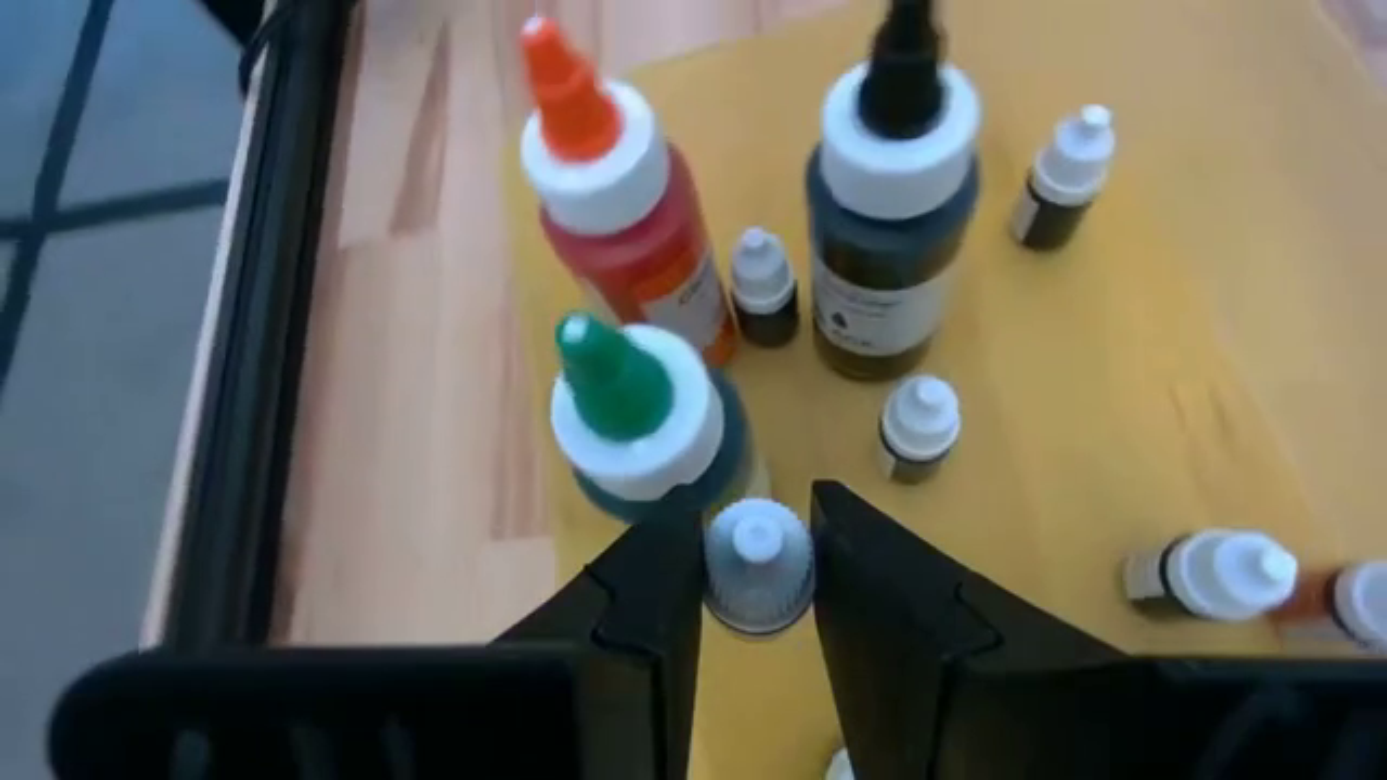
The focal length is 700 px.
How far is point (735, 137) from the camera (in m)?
0.245
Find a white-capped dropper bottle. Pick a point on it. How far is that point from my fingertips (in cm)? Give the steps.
Where the fingertips would meet: pixel (764, 519), depth ≈ 11.0 cm
White-capped dropper bottle: pixel (1067, 176), depth ≈ 17.8 cm
Forward = object depth - fingertip depth = 17.8 - 11.0 = 6.8 cm
Right of the fingertips ≈ 8.4 cm
Down from the fingertips ≈ -7.6 cm
Straight-line distance = √(forward² + right² + down²) = √(6.8² + 8.4² + (-7.6)²) = 13.2 cm
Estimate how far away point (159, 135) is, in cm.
152.5
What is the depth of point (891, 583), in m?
0.072
